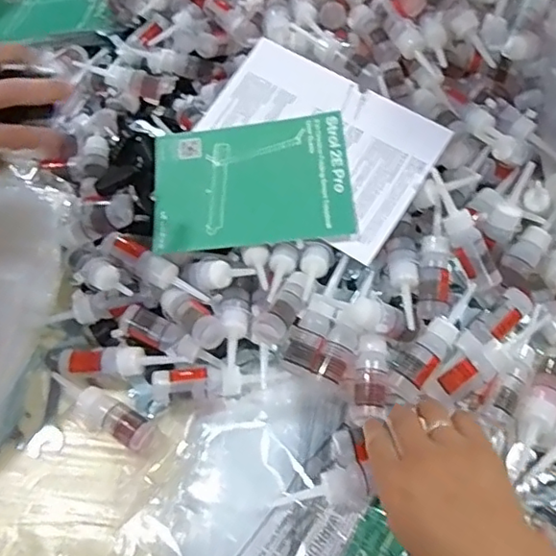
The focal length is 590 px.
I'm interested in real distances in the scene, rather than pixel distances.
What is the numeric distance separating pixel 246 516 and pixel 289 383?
0.366ft

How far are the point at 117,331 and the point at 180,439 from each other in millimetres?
104

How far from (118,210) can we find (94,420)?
19.1 centimetres

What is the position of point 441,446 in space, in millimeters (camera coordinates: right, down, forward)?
(104, 107, 374)

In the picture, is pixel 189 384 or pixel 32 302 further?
pixel 32 302

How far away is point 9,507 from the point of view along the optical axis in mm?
470

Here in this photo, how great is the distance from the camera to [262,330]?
0.476 meters

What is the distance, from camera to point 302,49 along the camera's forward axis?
0.589 meters

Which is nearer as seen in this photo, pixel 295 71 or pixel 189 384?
pixel 189 384

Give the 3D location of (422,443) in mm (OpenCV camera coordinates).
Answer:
(94, 107, 384)

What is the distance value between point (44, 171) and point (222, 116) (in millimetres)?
201

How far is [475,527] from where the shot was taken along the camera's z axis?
0.324 m

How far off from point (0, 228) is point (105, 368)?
0.187 metres

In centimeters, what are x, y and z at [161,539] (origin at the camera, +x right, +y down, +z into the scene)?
(-8.6, 19.4, 44.5)

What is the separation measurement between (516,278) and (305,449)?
0.782 ft

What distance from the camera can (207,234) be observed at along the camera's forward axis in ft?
1.692

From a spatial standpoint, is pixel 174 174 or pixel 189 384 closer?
pixel 189 384

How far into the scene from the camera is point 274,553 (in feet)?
1.386

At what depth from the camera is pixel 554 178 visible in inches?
20.88

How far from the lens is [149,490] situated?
1.517ft

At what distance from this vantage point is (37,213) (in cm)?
57.6
